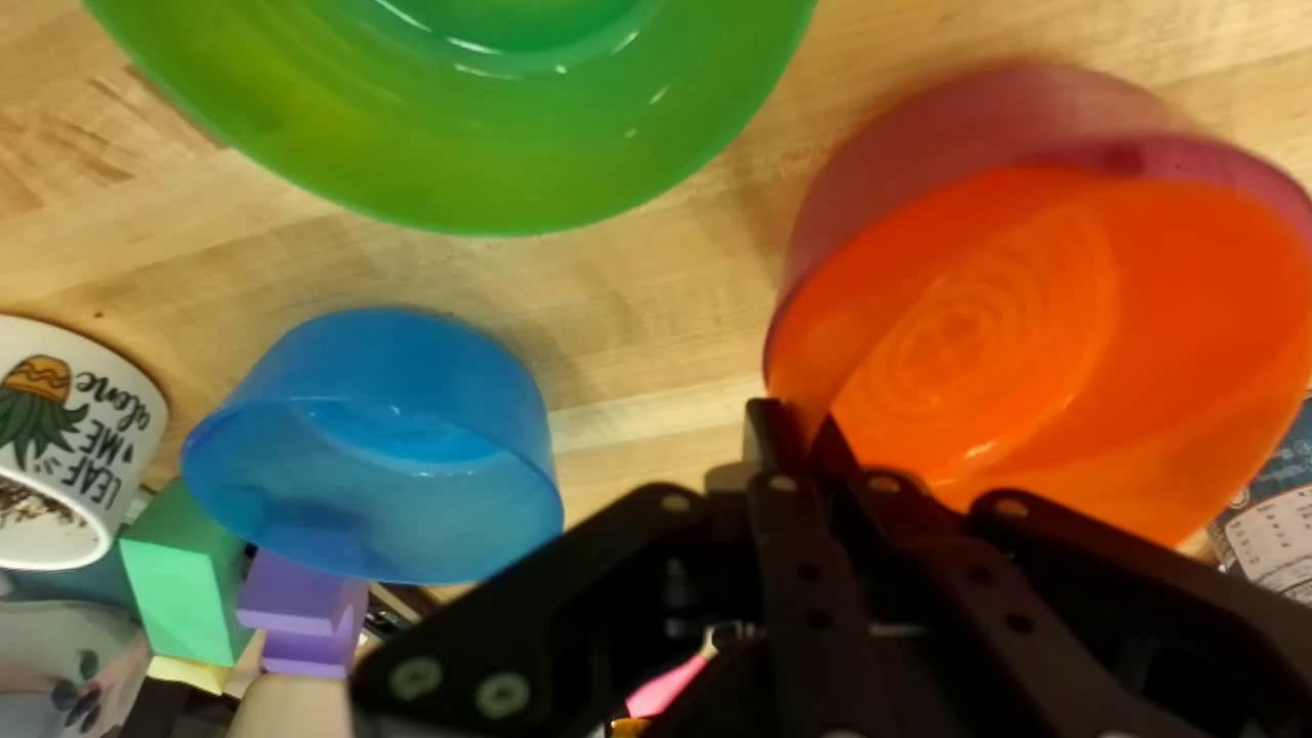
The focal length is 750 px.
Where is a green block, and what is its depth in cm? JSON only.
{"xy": [185, 557], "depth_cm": 30.0}
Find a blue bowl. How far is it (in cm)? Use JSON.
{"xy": [366, 459], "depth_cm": 30.4}
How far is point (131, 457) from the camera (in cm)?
25.9
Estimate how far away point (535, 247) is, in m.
0.221
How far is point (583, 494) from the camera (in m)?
0.331
